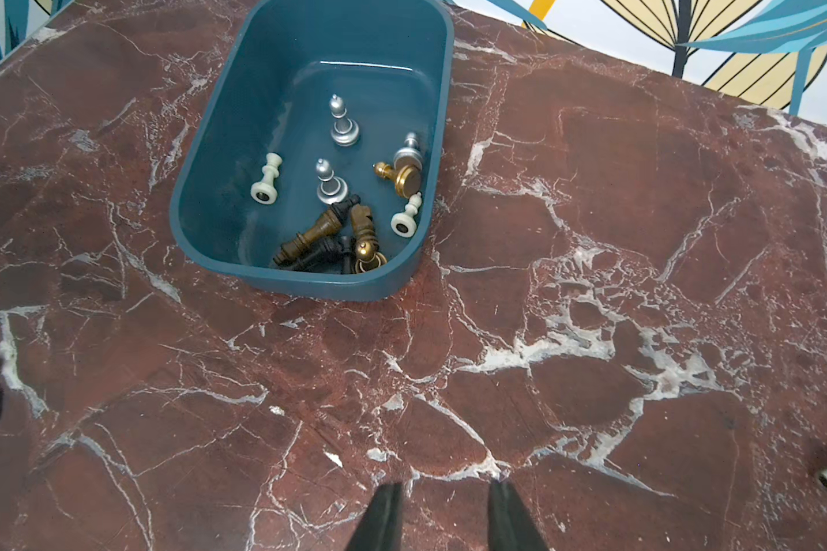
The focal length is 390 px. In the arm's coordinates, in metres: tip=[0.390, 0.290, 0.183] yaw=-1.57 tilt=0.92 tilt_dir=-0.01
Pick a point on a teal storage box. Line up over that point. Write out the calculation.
Teal storage box: at (354, 42)
Where the gripper would land: (439, 491)
Gap right in the picture ≈ -0.081 m
Gap up in the picture ≈ 0.341 m
Picture right, in the arm's axes = (cos(yaw), sin(yaw)) = (cos(-1.57), sin(-1.57)) = (0.001, -1.000)
Picture up, in the arm's axes = (-sin(yaw), cos(yaw)) = (1.000, 0.001)
Move = gap right × picture right + gap up × picture up = -0.081 × (0.001, -1.000) + 0.341 × (1.000, 0.001) = (0.341, 0.081) m
Target = tip + move = (0.390, 0.290) + (0.341, 0.081) = (0.731, 0.371) m
Distance to move = √(0.341² + 0.081²) = 0.350 m
Already lined up (within 0.02 m)? 0.350 ≥ 0.02, so no
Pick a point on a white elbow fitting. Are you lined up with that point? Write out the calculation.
White elbow fitting: at (262, 191)
Where the gripper would land: (439, 491)
Gap right in the picture ≈ -0.140 m
Gap up in the picture ≈ 0.195 m
Picture right, in the arm's axes = (cos(yaw), sin(yaw)) = (cos(-1.57), sin(-1.57)) = (0.001, -1.000)
Picture up, in the arm's axes = (-sin(yaw), cos(yaw)) = (1.000, 0.001)
Move = gap right × picture right + gap up × picture up = -0.140 × (0.001, -1.000) + 0.195 × (1.000, 0.001) = (0.195, 0.140) m
Target = tip + move = (0.390, 0.290) + (0.195, 0.140) = (0.585, 0.430) m
Distance to move = √(0.195² + 0.140²) = 0.240 m
Lined up (within 0.02 m)? 0.240 ≥ 0.02, so no
